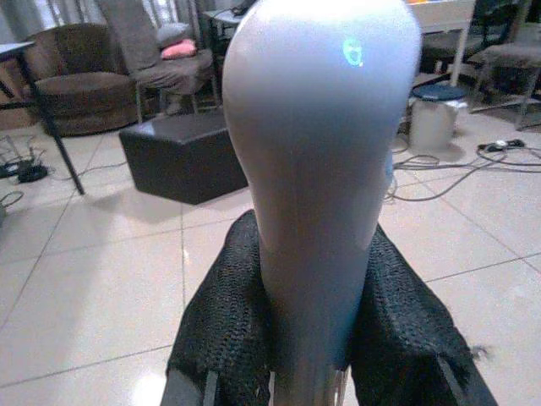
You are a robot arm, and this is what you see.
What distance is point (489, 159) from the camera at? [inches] 60.3
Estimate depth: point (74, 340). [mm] 899
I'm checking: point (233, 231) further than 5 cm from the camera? yes
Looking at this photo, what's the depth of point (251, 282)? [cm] 6.3
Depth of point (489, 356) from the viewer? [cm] 79.8
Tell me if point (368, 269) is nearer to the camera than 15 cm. yes
